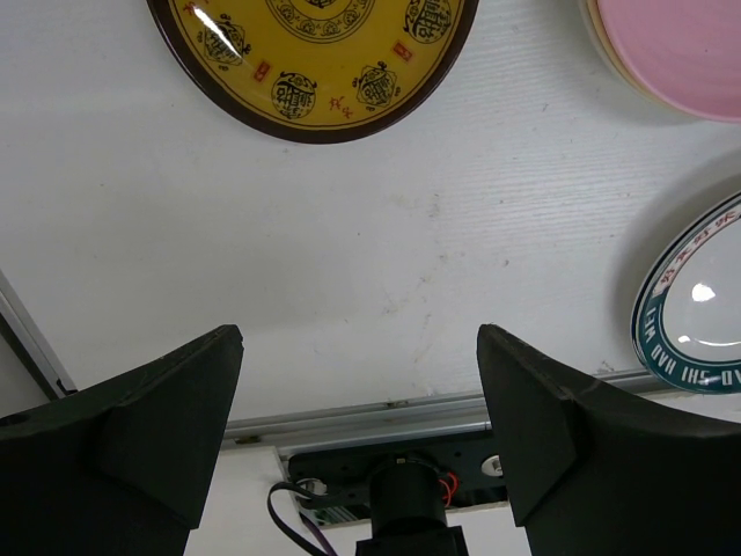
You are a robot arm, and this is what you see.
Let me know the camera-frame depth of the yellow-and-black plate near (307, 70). About 9.0 inches.
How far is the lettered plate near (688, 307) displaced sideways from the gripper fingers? 9.4 inches to the right.
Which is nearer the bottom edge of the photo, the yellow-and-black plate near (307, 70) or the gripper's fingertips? The gripper's fingertips.
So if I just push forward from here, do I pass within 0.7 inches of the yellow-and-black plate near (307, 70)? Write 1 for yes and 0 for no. 0
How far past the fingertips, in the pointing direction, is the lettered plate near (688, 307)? About 4.5 inches.
